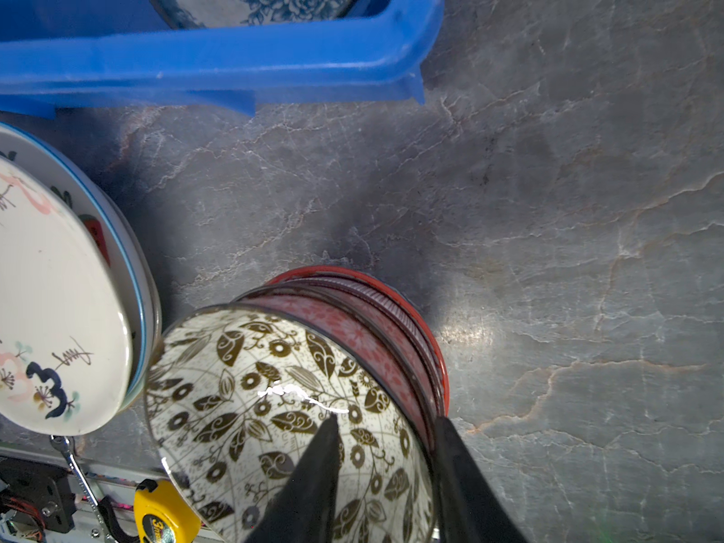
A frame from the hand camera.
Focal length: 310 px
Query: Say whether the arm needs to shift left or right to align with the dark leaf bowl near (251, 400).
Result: left
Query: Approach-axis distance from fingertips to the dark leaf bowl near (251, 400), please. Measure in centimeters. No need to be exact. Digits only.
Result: 5
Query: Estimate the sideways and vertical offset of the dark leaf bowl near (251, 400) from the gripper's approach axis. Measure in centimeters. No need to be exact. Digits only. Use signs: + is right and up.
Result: [-6, -4]
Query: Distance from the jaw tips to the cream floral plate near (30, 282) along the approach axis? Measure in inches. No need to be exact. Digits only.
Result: 5
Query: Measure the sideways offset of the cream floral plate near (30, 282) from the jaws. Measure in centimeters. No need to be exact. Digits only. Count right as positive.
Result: -25
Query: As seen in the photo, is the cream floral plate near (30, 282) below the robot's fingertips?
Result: no
